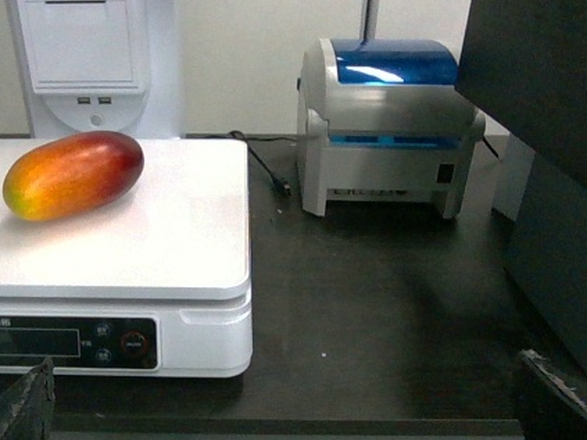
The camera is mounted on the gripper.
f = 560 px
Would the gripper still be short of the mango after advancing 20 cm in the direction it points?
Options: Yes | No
Yes
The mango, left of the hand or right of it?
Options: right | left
left
